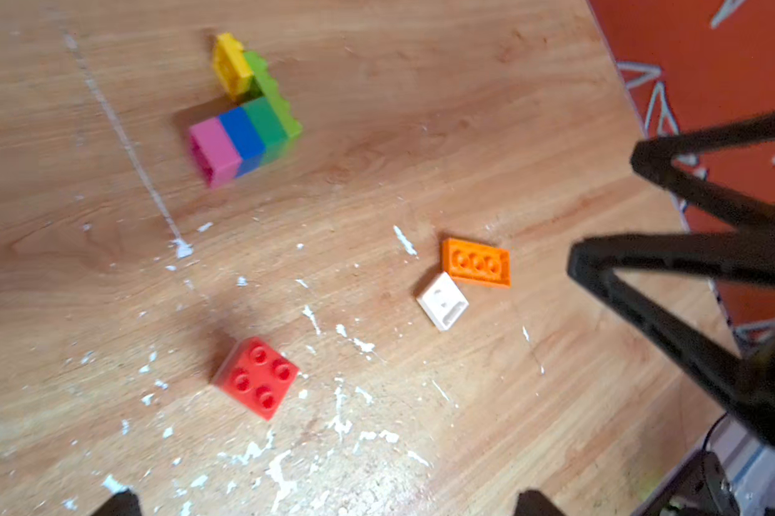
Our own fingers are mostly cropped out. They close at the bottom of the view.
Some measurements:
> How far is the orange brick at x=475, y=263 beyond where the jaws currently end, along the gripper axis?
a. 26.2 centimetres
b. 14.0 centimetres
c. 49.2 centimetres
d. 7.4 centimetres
a.
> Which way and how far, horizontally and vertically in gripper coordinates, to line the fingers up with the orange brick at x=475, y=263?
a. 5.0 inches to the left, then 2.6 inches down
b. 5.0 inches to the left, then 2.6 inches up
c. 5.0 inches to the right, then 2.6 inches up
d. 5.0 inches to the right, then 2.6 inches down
d.
